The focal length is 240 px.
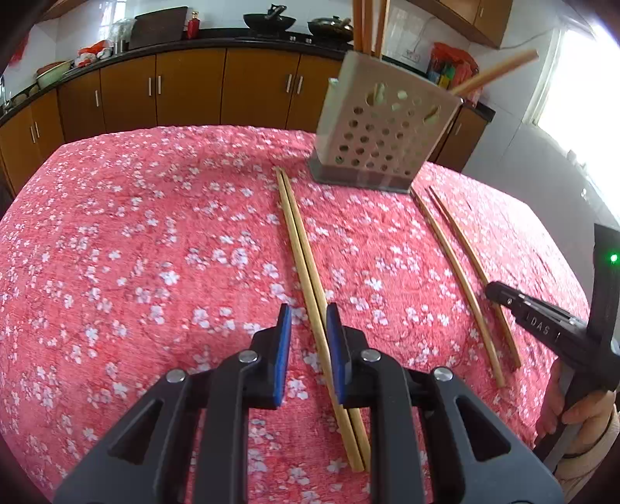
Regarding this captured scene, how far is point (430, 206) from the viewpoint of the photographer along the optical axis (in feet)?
0.927

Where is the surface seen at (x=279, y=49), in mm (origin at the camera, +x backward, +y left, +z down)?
(-861, 150, -1023)

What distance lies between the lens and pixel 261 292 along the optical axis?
0.153 m

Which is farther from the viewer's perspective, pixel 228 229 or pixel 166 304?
pixel 228 229

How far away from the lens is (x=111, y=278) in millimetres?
127

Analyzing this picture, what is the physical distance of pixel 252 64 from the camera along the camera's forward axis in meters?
0.902

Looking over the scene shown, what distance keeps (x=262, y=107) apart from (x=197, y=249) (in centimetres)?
125.6

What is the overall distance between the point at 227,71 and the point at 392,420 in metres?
1.363

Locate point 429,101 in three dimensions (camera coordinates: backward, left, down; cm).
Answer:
(-17.9, -12.0, -15.0)

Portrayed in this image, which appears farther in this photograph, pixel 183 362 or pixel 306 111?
pixel 306 111

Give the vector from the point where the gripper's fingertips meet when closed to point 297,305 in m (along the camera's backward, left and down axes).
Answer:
(-0.022, 0.007, -0.001)

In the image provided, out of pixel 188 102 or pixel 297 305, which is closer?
pixel 297 305

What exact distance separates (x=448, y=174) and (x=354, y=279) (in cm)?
36.8

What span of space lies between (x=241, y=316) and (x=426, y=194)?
0.967 ft

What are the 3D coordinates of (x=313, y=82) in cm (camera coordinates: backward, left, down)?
(-104.9, -2.4, -92.2)

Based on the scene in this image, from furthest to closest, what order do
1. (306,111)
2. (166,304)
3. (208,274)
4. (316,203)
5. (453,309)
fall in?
(306,111)
(316,203)
(453,309)
(208,274)
(166,304)

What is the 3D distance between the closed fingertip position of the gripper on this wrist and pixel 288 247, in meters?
0.067

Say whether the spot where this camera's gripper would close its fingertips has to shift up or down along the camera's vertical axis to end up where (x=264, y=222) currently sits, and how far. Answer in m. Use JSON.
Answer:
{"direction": "up", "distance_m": 0.060}

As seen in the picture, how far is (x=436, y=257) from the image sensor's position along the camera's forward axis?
0.712 feet

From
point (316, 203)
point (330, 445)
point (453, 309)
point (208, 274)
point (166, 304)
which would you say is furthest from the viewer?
point (316, 203)

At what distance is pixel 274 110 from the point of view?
3.761ft

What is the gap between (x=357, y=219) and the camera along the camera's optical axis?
0.225 meters

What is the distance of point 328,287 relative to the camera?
166 mm

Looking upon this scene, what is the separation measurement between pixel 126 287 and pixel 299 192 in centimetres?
17.8

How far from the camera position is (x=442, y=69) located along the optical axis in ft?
4.303

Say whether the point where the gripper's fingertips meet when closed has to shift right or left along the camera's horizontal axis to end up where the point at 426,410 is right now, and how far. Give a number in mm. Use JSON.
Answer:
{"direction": "right", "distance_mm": 41}

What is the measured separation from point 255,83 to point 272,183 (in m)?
1.141
